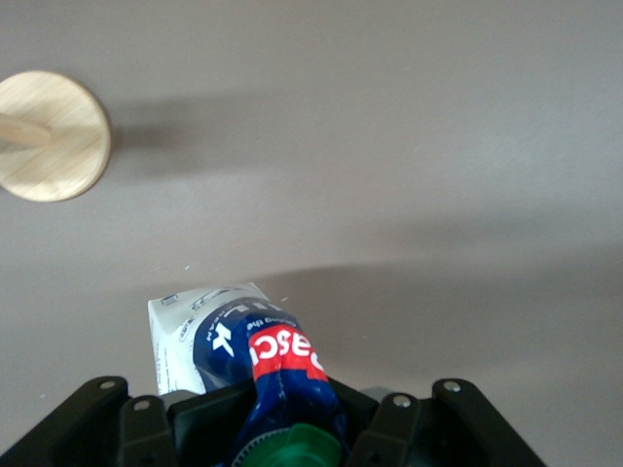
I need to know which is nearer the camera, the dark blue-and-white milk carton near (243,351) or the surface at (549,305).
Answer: the dark blue-and-white milk carton near (243,351)
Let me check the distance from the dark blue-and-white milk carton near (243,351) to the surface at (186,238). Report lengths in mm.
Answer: 283 mm
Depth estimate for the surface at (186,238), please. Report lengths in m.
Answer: 0.383 m
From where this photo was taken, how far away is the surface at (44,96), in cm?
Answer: 36.1 cm
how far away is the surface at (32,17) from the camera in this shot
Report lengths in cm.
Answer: 36.4 cm
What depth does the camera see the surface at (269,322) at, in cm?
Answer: 12.3 cm
